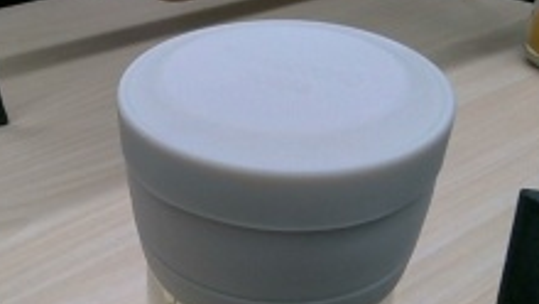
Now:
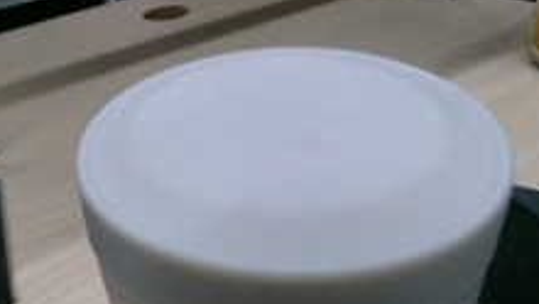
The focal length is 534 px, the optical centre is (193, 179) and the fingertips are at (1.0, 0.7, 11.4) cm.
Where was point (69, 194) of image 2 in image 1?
[81, 158]
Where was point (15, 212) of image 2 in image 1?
[28, 172]
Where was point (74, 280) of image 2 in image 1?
[82, 235]
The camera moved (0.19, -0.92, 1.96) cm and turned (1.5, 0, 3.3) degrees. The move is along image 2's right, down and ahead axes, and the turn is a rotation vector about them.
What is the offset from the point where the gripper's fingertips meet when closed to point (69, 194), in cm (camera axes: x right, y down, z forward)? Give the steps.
Match in image 1: (81, 158)
Lens distortion: small
Without the rotation = (81, 158) rotated by (-1.5, 0, -3.3) degrees = (80, 178)
Disparity in y = 178 - 194 = -16 px
Pixels from centre = 178 - 179 = -1 px
Depth = (focal length * move down - pixels from centre * move ahead) / disparity = (534 * (-0.92) - (-1) * 1.96) / (-16) = (-491.28 - (-1.96)) / (-16) = -489.32 / (-16) = 30.6 cm
Right of the camera = (x - centre x) * depth / focal length = (69 - 193) * 30.6 / 534 = -7.1 cm
Down from the camera = (y - centre y) * depth / focal length = (194 - 179) * 30.6 / 534 = 0.9 cm
From the fingertips = (right, down, depth) - fingertips = (-7.1, 0.9, 30.6) - (1.0, 0.7, 11.4) = (-8.1, 0.2, 19.2) cm
Between the fingers? no
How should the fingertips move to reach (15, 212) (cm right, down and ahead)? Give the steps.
Match in image 1: (28, 172)
Lens distortion: small
Without the rotation = (28, 172) rotated by (-1.5, 0, -3.3) degrees = (28, 195)
Disparity in y = 195 - 212 = -17 px
Pixels from centre = 195 - 179 = 16 px
Depth = (focal length * move down - pixels from centre * move ahead) / disparity = (534 * (-0.92) - 16 * 1.96) / (-17) = (-491.28 - 31.36) / (-17) = -522.64 / (-17) = 30.7 cm
Right of the camera = (x - centre x) * depth / focal length = (15 - 193) * 30.7 / 534 = -10.2 cm
Down from the camera = (y - centre y) * depth / focal length = (212 - 179) * 30.7 / 534 = 1.9 cm
From the fingertips = (right, down, depth) - fingertips = (-10.2, 1.9, 30.7) - (1.0, 0.7, 11.4) = (-11.2, 1.2, 19.3) cm
Between the fingers? no
